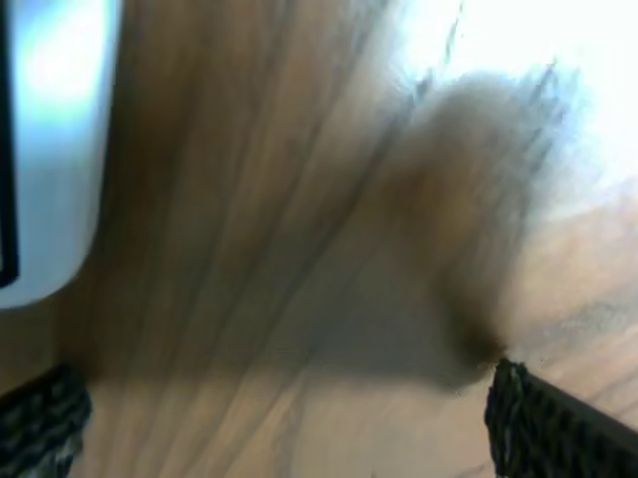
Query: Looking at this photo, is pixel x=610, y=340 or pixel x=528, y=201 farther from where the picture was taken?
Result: pixel x=610, y=340
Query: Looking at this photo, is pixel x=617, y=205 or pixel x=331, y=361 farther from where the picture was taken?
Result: pixel x=331, y=361
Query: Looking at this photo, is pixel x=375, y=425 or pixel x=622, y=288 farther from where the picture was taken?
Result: pixel x=375, y=425
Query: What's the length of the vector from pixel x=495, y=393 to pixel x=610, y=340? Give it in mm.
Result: 27
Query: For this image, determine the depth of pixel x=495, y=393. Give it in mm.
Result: 96
